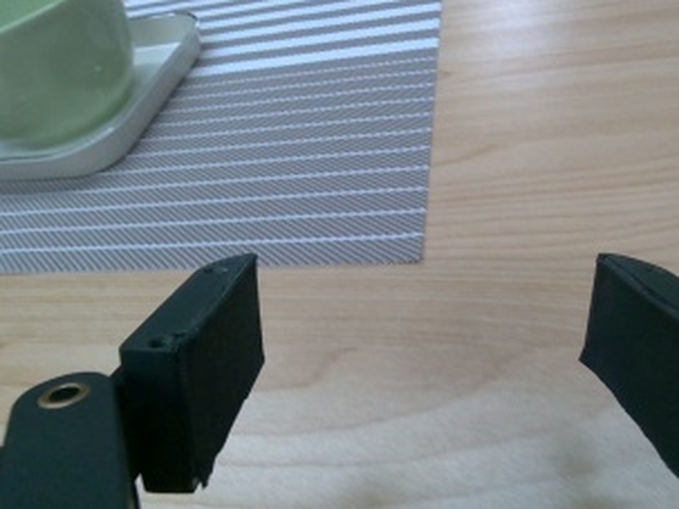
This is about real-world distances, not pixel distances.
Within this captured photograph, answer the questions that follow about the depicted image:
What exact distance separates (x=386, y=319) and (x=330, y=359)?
22 mm

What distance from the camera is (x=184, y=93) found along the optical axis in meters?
0.297

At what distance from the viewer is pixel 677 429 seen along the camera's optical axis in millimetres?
70

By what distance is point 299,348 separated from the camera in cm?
16.0

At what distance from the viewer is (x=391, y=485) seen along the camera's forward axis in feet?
0.414

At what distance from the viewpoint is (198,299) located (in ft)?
0.273

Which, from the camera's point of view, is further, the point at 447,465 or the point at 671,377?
the point at 447,465

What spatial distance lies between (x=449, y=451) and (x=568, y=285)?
0.213 ft

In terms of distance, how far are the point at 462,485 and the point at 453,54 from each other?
0.705ft

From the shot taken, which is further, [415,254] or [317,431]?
[415,254]

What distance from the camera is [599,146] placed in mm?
185

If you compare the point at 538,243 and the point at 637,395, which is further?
the point at 538,243

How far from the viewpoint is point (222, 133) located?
0.257 metres

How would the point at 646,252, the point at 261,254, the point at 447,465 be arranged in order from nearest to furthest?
the point at 447,465, the point at 646,252, the point at 261,254

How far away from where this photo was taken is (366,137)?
22.4 cm

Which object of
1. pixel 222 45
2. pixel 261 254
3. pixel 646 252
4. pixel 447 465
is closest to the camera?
pixel 447 465

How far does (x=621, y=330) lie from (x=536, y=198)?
10.1 cm

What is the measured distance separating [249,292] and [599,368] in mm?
71

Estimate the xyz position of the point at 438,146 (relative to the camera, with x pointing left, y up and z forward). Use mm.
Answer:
(-43, 47, 209)

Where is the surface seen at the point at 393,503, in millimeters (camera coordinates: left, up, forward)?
(-14, -64, 123)

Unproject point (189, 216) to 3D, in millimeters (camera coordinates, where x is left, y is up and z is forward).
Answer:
(65, 17, 219)

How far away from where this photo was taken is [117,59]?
0.887 feet

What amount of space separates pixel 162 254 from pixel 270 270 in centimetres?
5.2
